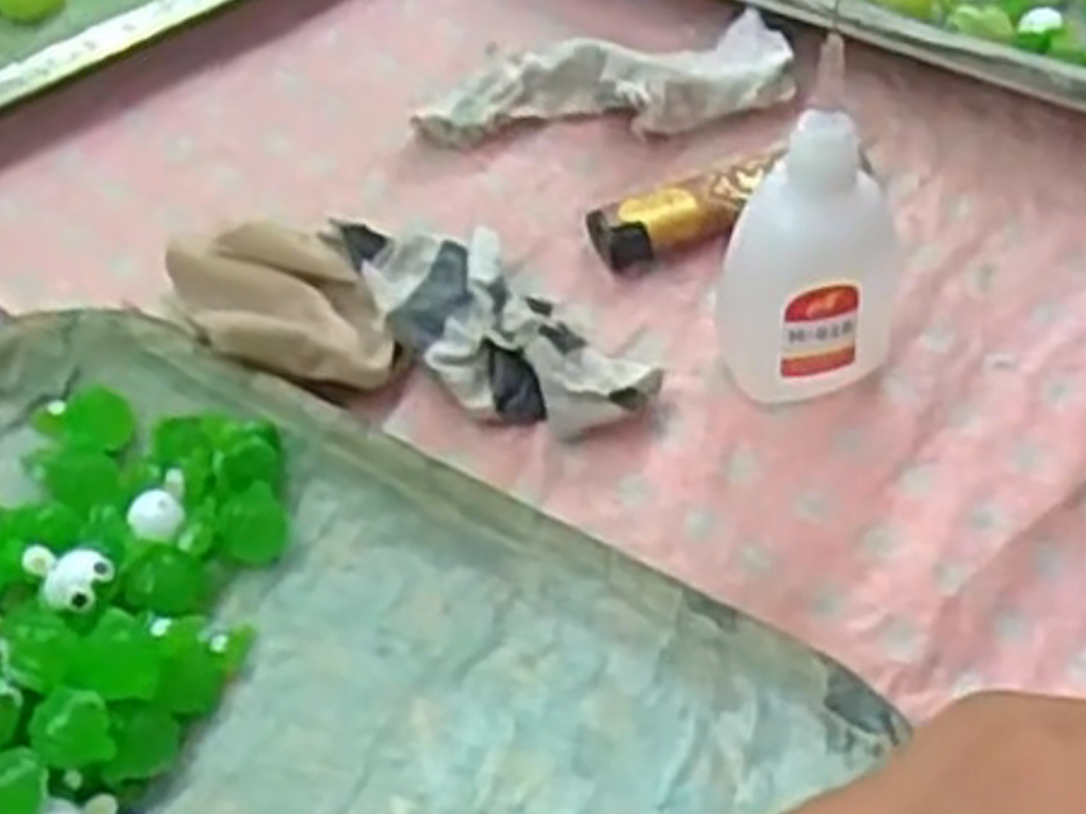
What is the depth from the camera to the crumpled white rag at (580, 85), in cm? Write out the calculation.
Edges: (411, 118), (794, 56)
Real size across the line of sight ≈ 11.3 cm
Size in the image = √((794 - 411)² + (118 - 56)²) = 388 px
Focal length ≈ 1590 px
Distance from the camera = focal length · real size / size in the image = 1590 · 11.3 / 388 = 46.3 cm
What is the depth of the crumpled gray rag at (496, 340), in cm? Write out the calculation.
Edges: (335, 220), (593, 429)
Real size across the line of sight ≈ 8.4 cm
Size in the image = √((593 - 335)² + (429 - 220)²) = 332 px
Distance from the camera = focal length · real size / size in the image = 1590 · 8.4 / 332 = 40.2 cm
